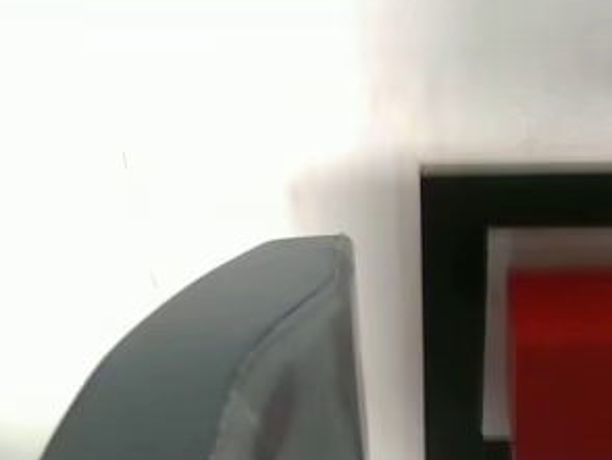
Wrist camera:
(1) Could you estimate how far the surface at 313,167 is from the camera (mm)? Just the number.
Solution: 218
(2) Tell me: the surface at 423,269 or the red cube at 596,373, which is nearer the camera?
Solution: red cube at 596,373
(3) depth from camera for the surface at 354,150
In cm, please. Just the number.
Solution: 21.4
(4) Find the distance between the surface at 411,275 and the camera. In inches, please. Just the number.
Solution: 8.9
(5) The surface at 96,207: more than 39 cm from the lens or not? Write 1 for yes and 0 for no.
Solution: 0
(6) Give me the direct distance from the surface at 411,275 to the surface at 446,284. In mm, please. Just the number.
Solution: 10
